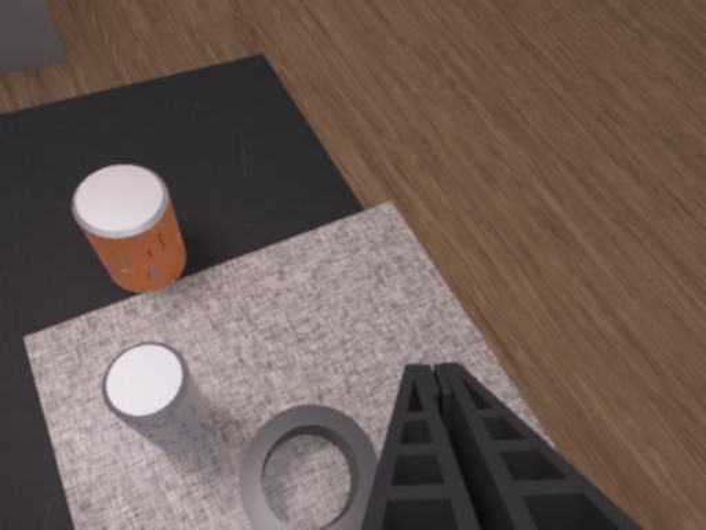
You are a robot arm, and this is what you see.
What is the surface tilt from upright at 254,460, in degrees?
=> 89 deg
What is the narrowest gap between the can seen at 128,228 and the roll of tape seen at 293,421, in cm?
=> 17.3 cm
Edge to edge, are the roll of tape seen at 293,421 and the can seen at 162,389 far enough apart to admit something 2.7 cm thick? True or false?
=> true
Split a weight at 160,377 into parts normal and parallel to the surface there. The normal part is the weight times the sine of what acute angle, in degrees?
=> 90 deg
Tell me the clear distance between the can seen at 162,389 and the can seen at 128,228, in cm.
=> 10.1 cm
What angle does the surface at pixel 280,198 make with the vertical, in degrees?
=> 90 deg
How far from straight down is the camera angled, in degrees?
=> 30 deg
